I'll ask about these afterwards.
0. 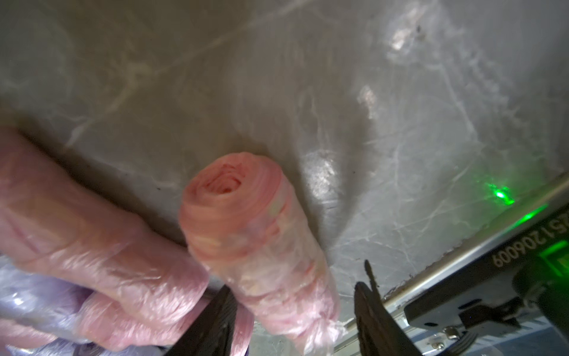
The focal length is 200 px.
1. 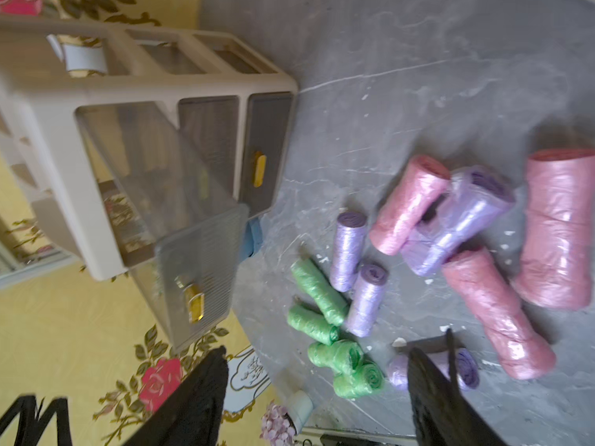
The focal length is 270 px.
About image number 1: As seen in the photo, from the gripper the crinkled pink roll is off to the right.
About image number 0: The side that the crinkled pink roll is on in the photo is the left.
